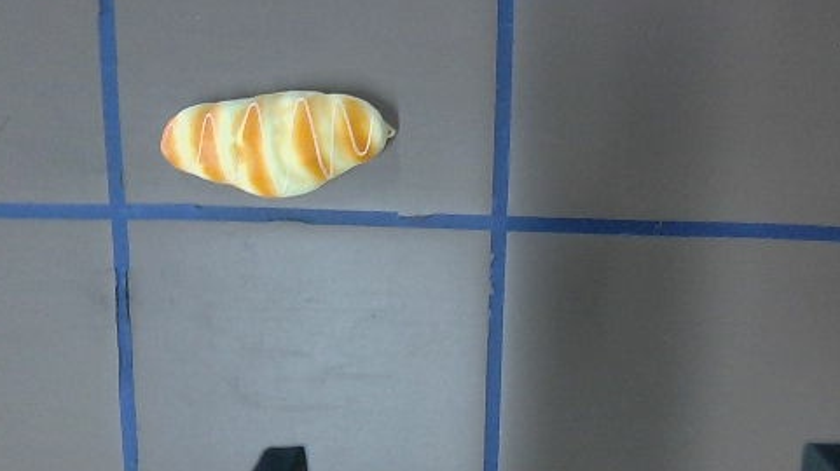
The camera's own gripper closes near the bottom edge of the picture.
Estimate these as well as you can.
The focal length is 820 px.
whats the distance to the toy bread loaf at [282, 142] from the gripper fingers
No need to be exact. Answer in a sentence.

The separation between the fingertips and the toy bread loaf at [282, 142] measures 14 in.

